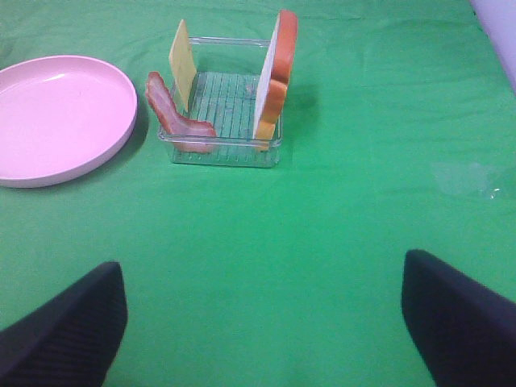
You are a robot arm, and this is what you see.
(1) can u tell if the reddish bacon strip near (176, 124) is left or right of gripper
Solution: left
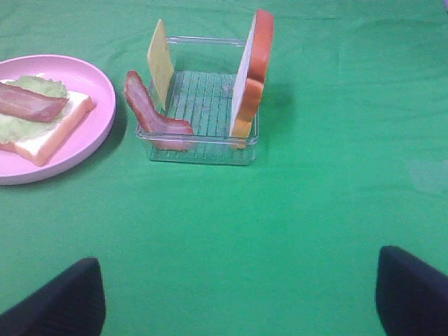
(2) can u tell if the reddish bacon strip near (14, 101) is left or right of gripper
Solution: left
